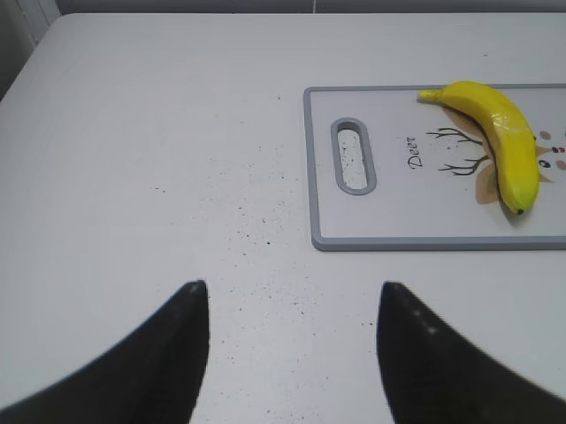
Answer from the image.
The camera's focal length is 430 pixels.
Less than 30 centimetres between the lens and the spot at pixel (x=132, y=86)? nope
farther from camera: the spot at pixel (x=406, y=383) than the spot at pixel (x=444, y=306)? nope
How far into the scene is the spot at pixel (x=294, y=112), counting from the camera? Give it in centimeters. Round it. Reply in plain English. I'd estimate 51 centimetres.
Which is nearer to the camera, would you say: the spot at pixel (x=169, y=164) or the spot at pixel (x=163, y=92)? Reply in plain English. The spot at pixel (x=169, y=164) is the nearer one.
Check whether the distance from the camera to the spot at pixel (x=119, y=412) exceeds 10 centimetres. nope
